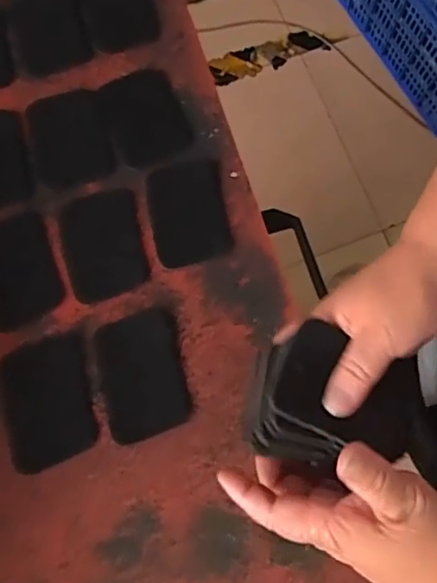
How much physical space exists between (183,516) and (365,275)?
23.0cm

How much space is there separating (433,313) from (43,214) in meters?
0.324

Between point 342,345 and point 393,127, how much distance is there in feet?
3.562

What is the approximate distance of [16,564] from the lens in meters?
0.464

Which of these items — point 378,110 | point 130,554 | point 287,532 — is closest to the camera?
point 287,532

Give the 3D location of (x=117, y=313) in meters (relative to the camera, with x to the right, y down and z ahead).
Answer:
(-0.080, 0.013, 0.475)

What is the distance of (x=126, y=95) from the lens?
1.606 ft

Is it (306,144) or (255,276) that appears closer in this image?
(255,276)

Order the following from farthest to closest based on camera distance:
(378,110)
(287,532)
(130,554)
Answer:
(378,110), (130,554), (287,532)

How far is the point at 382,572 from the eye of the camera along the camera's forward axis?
1.090 ft

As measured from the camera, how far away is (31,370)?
0.471 metres

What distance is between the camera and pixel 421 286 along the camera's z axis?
0.342m

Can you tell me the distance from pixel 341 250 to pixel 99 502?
0.895 meters

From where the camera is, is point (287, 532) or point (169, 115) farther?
point (169, 115)

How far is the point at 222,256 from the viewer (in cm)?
47.6

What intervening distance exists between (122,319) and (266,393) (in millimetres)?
169

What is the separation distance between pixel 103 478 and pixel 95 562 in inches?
2.06

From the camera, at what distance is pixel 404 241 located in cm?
35.4

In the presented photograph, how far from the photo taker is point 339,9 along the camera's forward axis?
134.6cm

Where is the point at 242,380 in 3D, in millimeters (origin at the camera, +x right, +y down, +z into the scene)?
(20, 64, 466)

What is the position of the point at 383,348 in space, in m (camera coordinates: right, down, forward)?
(0.099, 0.031, 0.342)

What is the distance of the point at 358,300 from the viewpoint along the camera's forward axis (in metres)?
0.351
